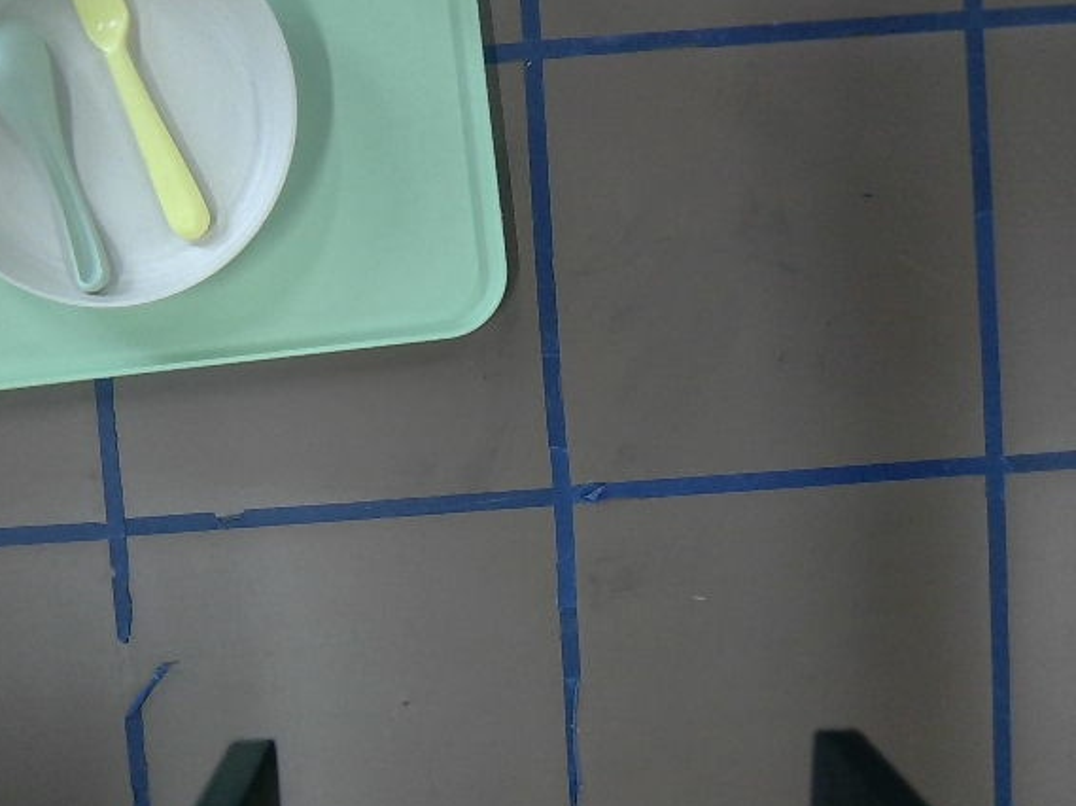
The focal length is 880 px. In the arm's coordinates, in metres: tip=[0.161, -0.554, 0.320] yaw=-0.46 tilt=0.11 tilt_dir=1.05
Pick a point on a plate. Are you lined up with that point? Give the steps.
Plate: at (208, 44)
Where the gripper would land: (499, 550)
Error right in the image ≈ -0.147 m
Error up in the image ≈ 0.273 m
Image right, in the arm's axes = (cos(yaw), sin(yaw)) = (cos(-0.46), sin(-0.46)) = (0.896, -0.444)
Image up, in the arm's axes = (-sin(yaw), cos(yaw)) = (0.444, 0.896)
Move = error right × image right + error up × image up = -0.147 × (0.896, -0.444) + 0.273 × (0.444, 0.896) = (-0.010, 0.310) m
New position = tip + move = (0.161, -0.554) + (-0.010, 0.310) = (0.151, -0.244) m
Length of the move = √((-0.010)² + 0.310²) = 0.310 m
Lined up (within 0.02 m)? 0.310 ≥ 0.02, so no
